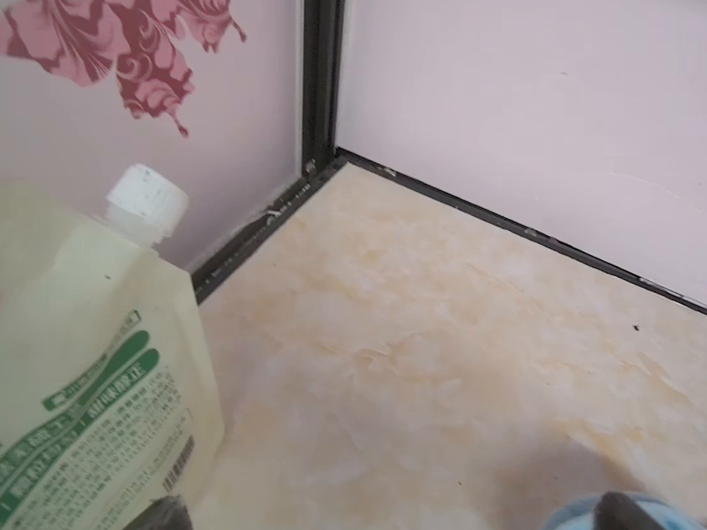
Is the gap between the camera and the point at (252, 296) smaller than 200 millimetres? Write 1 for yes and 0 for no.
0

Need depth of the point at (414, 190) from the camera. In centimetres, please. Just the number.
49.6

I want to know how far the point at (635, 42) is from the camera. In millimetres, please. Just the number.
347

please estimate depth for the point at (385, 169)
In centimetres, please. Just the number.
51.4

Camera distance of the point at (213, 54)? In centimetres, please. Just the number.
35.5

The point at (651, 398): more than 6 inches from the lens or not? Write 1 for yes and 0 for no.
1

